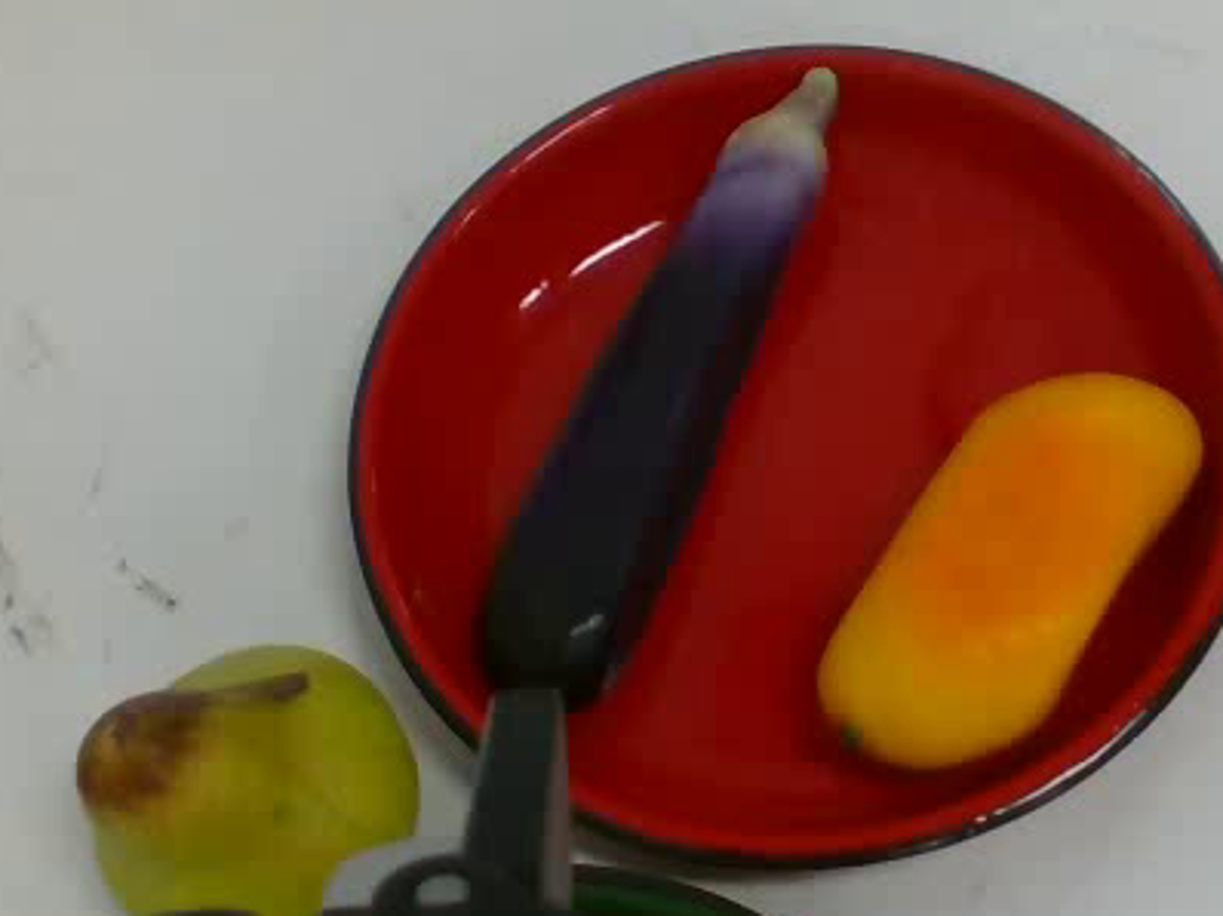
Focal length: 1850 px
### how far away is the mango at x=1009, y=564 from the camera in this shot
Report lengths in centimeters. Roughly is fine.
It's about 44 centimeters away.

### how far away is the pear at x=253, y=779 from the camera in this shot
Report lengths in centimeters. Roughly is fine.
It's about 42 centimeters away.

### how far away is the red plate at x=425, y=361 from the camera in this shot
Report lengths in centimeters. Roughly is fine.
It's about 50 centimeters away.

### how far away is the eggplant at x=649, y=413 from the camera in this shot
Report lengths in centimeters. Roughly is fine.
It's about 48 centimeters away.

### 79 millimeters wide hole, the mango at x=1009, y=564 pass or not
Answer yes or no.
Yes

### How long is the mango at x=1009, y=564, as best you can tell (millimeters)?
It comes to about 113 millimeters.

